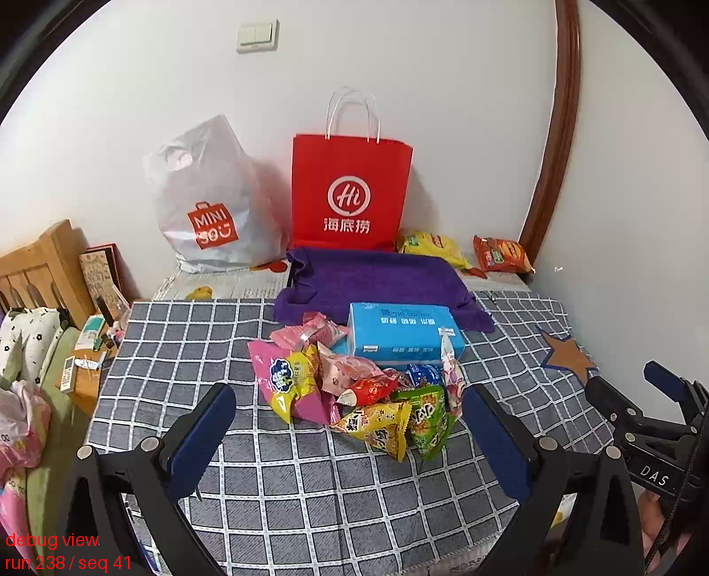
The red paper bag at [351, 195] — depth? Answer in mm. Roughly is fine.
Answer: 511
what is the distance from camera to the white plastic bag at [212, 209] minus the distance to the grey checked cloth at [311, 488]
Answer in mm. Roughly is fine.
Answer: 207
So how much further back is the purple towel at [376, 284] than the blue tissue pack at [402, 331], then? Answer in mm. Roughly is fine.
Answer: 185
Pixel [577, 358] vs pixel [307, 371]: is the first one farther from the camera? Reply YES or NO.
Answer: YES
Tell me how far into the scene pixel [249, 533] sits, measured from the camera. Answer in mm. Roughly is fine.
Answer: 187
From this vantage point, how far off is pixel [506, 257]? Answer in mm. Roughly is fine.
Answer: 659
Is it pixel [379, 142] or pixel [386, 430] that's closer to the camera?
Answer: pixel [386, 430]
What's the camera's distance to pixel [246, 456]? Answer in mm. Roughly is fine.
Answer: 253
